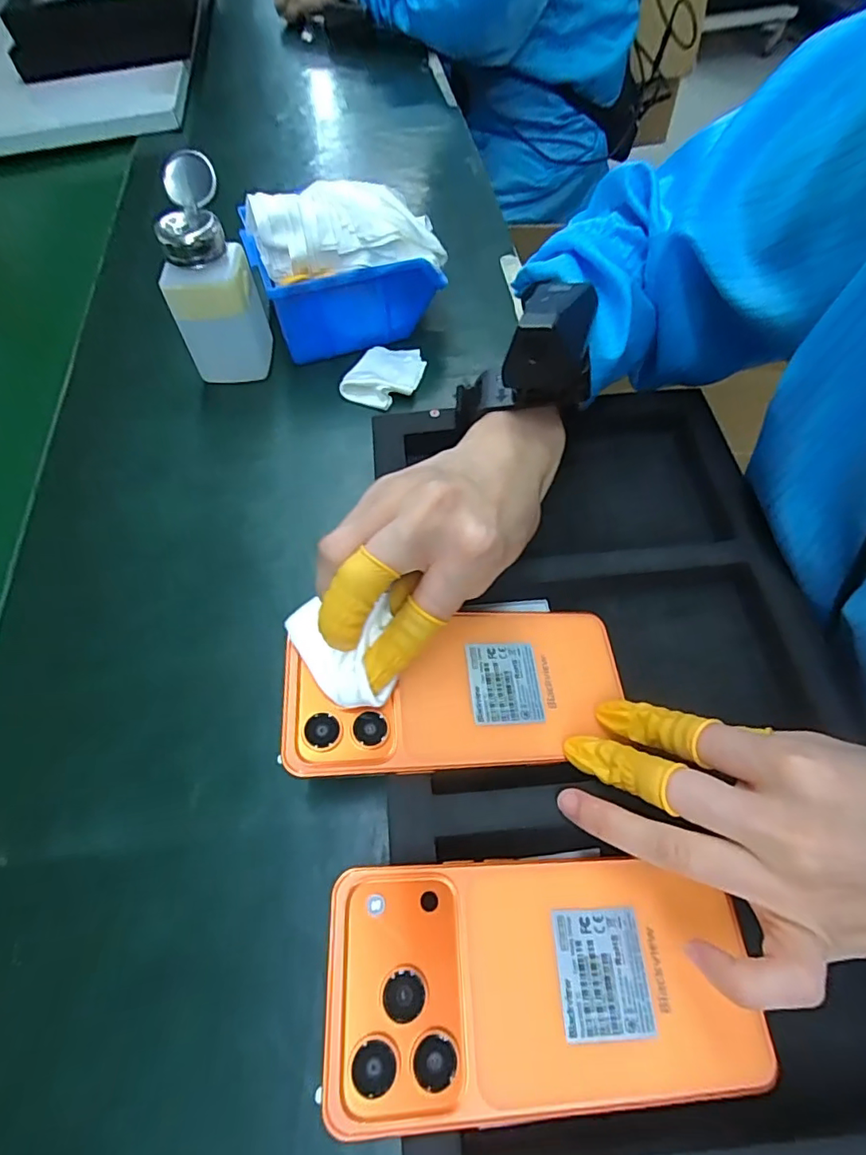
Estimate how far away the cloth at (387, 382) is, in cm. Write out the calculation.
Edges: (341, 379), (422, 378)
True span across the line of sight ≈ 6.2 cm
Apparent span = √((422 - 341)² + (379 - 378)²) = 81 px
Focal length ≈ 530 px
Distance = focal length · true span / apparent span = 530 · 6.2 / 81 = 40.6 cm
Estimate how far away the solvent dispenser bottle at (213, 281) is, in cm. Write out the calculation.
Edges: (172, 156), (260, 382)
True span across the line of sight ≈ 17.1 cm
Apparent span = √((260 - 172)² + (382 - 156)²) = 243 px
Distance = focal length · true span / apparent span = 530 · 17.1 / 243 = 37.3 cm
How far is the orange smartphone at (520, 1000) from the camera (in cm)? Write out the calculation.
Edges: (323, 1054), (766, 1019)
True span across the line of sight ≈ 16.5 cm
Apparent span = √((766 - 323)² + (1054 - 1019)²) = 444 px
Distance = focal length · true span / apparent span = 530 · 16.5 / 444 = 19.7 cm
